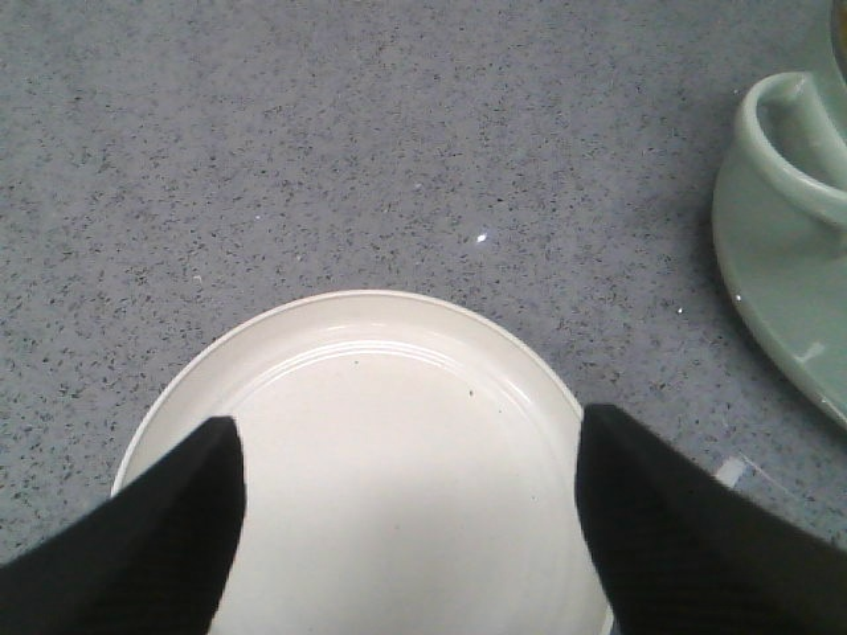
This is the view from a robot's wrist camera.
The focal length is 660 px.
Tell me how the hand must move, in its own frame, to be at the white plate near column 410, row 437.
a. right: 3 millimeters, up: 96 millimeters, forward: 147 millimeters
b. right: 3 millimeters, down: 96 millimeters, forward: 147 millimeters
b
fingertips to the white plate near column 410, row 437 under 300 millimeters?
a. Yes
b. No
a
